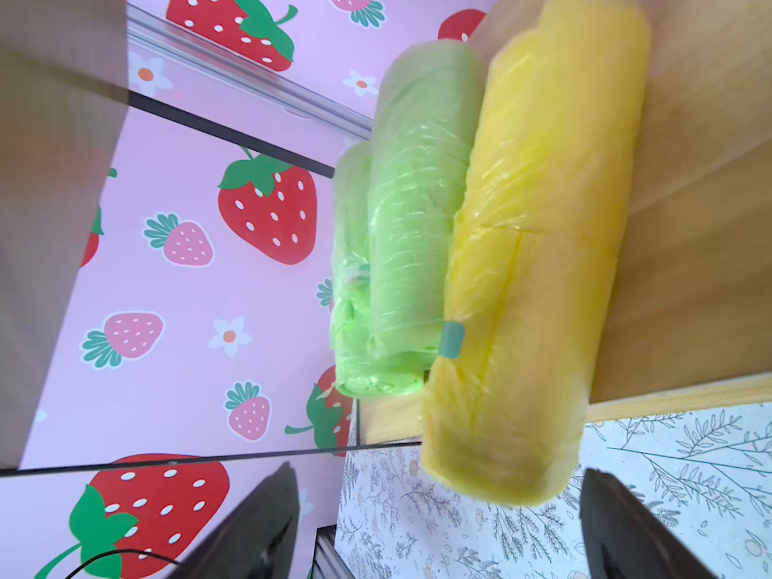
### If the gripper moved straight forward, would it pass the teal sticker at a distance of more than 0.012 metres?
yep

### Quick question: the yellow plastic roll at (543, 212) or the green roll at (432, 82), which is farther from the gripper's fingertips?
the green roll

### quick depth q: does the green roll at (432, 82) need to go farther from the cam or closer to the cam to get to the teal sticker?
closer

